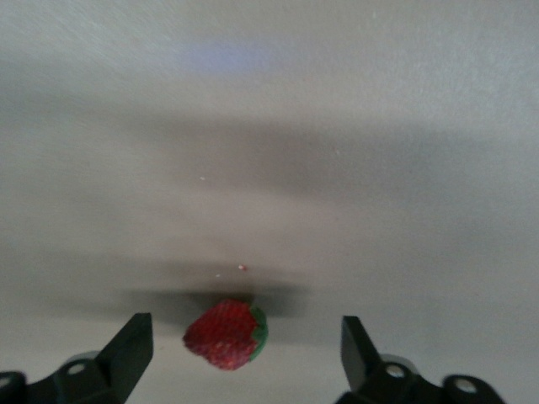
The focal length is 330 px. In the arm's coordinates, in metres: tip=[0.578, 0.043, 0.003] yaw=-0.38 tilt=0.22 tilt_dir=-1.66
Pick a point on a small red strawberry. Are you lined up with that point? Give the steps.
Small red strawberry: at (229, 334)
Spot straight below the gripper: (250, 321)
Gap right in the image ~ -0.010 m
Gap up in the image ~ 0.006 m (as if seen from straight overhead; perspective puts the point's pixel below the landing spot)
Image right, in the arm's axes = (cos(yaw), sin(yaw)) = (cos(-0.38), sin(-0.38)) = (0.929, -0.371)
Image up, in the arm's axes = (-sin(yaw), cos(yaw)) = (0.371, 0.929)
Move = gap right * image right + gap up * image up = -0.010 * (0.929, -0.371) + 0.006 * (0.371, 0.929) = (-0.007, 0.009) m
Goal = tip + move = (0.578, 0.043) + (-0.007, 0.009) = (0.571, 0.052) m
Length of the move = sqrt((-0.007)**2 + 0.009**2) = 0.011 m
Lined up (within 0.02 m)? 0.011 < 0.02, so yes
